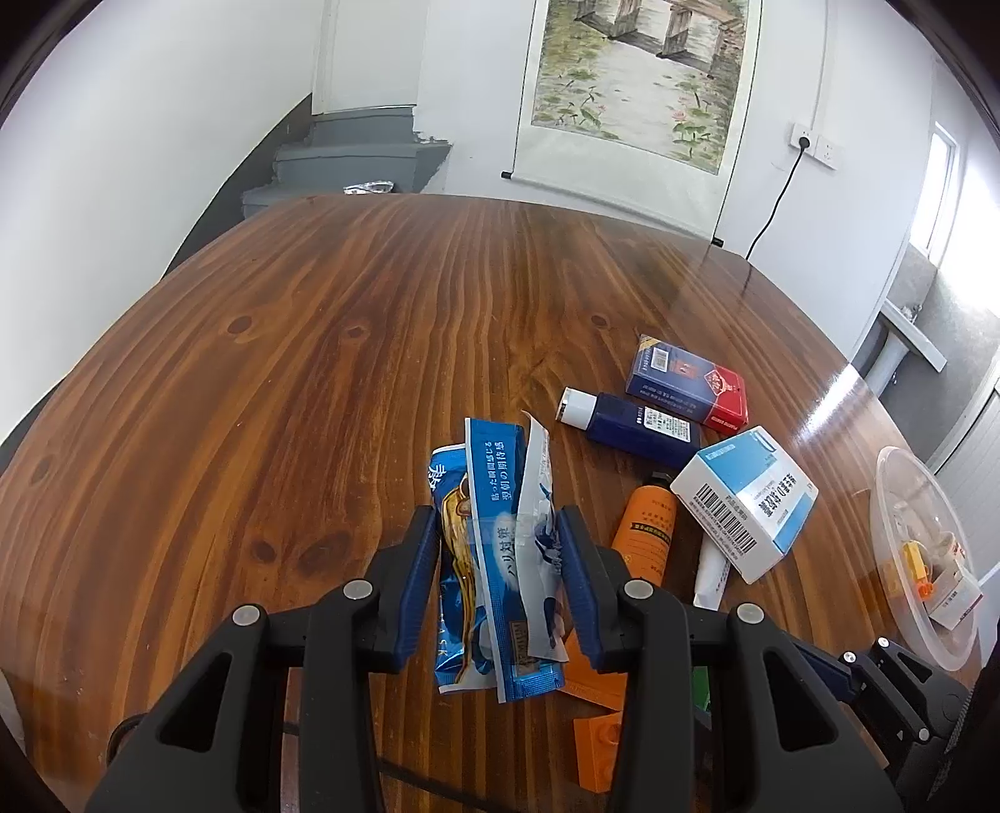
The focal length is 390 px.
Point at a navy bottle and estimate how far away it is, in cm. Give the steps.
Pixel: (657, 436)
Edges: (621, 449), (637, 405)
Span in pixels = sqrt((637 - 621)^2 + (449 - 405)^2) = 47 px
Physical span ≈ 2.6 cm
Depth = focal length * physical span / span in pixels = 390 * 2.6 / 47 = 21.6 cm
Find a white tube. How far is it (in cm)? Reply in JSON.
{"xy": [713, 566], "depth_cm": 14.2}
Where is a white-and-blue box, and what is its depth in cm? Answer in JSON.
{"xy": [751, 498], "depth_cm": 14.0}
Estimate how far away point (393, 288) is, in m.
0.321
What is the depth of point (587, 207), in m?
1.131
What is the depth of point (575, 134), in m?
0.986
